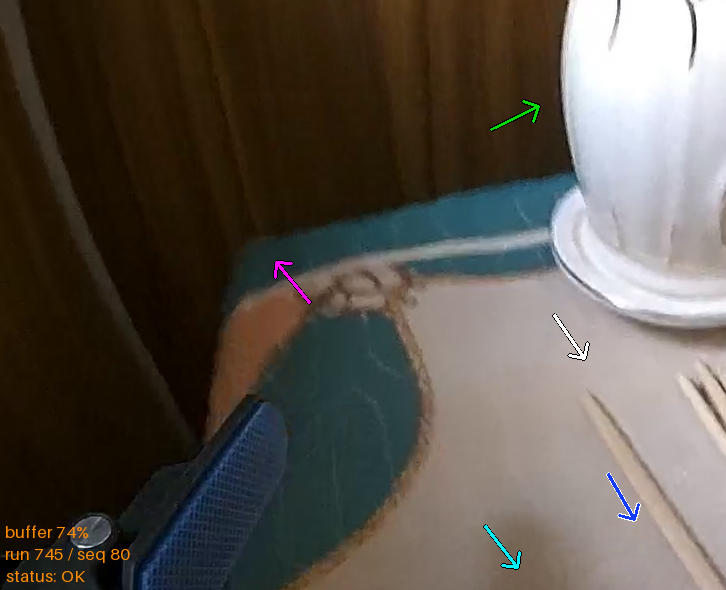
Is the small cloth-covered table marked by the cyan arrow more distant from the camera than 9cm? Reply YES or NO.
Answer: YES
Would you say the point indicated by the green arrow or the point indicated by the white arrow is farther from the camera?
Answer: point indicated by the green arrow
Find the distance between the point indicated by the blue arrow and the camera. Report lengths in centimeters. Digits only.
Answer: 16.0
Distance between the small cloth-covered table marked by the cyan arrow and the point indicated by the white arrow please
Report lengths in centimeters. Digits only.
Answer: 8.3
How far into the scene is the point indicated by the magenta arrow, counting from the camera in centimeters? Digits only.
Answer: 28.8
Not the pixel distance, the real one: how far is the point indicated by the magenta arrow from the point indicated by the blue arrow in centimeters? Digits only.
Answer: 19.1
